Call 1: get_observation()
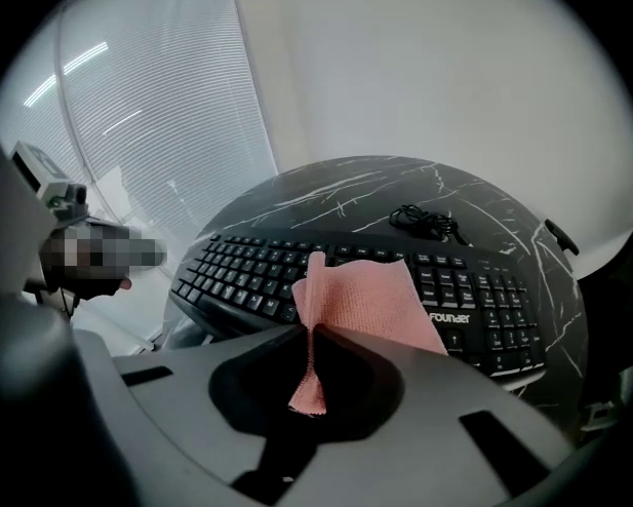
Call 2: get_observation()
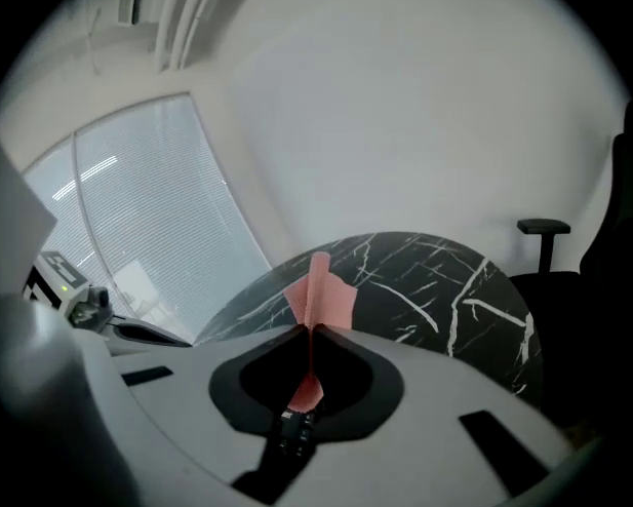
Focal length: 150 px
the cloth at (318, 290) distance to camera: 11.2 centimetres.
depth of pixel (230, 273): 113.7 centimetres.
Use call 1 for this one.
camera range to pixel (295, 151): 108.4 centimetres.
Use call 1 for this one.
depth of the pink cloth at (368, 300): 12.0 centimetres.
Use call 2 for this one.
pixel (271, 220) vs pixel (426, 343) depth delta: 116.8 centimetres.
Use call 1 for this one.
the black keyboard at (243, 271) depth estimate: 17.0 centimetres.
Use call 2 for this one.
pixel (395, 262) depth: 35.5 centimetres.
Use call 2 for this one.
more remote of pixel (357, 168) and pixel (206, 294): Pixel (206, 294).
